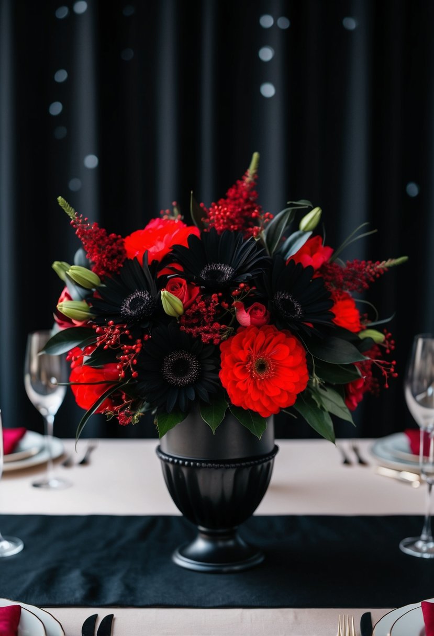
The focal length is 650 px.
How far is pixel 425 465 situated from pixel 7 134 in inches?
79.2

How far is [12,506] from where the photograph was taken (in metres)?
1.09

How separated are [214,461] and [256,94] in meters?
1.97

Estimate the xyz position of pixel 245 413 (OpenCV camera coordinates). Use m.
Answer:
(0.04, 0.12, 0.82)

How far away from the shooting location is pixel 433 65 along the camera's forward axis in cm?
256

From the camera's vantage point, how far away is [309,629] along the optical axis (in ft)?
2.42

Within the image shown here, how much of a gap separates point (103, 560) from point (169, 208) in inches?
68.4

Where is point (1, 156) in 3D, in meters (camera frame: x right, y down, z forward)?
(-0.81, -0.61, 2.44)

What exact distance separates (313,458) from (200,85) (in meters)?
1.66

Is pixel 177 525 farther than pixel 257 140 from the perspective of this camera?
No

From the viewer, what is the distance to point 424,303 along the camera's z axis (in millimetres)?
2652

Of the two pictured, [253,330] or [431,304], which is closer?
[253,330]

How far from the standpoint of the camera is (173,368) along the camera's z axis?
0.80m

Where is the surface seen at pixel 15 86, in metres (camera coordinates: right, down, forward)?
(-0.75, -0.87, 2.42)

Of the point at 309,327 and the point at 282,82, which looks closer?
the point at 309,327

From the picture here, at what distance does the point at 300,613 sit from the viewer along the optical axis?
77 cm

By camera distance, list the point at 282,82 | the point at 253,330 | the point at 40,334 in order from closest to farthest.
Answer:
the point at 253,330 → the point at 40,334 → the point at 282,82

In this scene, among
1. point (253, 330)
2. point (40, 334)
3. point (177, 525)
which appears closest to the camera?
point (253, 330)

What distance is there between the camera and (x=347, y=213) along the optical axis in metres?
2.57

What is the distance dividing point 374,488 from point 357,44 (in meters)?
1.91

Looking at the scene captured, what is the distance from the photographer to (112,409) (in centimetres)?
84

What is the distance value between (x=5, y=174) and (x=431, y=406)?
6.32ft

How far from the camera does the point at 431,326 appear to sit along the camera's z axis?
265cm
